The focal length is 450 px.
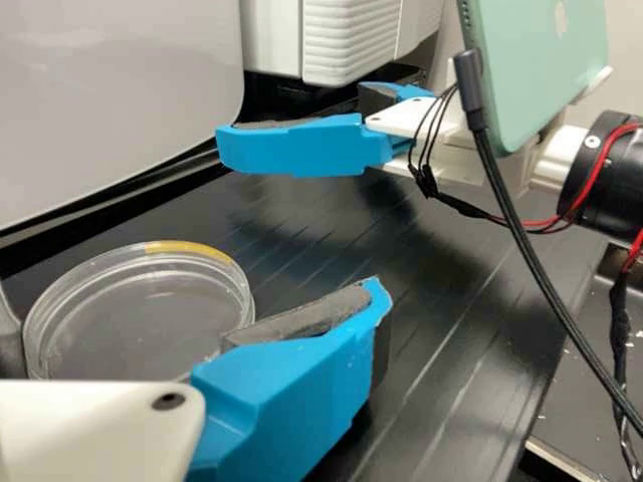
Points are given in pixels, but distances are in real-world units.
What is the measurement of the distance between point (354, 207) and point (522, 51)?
0.170m

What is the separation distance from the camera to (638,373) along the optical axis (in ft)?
1.252

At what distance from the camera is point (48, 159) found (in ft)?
0.949

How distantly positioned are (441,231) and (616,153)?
4.72 inches

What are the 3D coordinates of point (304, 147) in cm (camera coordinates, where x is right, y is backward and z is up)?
(-0.8, -28.8, 5.9)

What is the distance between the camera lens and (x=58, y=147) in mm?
292

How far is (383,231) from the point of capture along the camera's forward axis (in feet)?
1.005

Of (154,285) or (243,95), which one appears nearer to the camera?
(154,285)

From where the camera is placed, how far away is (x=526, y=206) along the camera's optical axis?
1.118 ft

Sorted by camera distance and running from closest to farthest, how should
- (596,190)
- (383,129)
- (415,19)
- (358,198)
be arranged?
(596,190)
(383,129)
(358,198)
(415,19)

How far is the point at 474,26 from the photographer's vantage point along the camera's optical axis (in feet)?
0.505

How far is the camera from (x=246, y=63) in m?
0.432

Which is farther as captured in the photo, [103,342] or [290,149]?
[290,149]

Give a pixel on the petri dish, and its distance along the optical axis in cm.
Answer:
(132, 316), 23.3 cm

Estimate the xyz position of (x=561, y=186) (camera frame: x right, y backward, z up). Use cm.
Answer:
(12.4, -23.2, 2.7)

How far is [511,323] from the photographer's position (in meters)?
0.238

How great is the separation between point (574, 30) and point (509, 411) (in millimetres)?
178

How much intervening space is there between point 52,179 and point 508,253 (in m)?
0.297
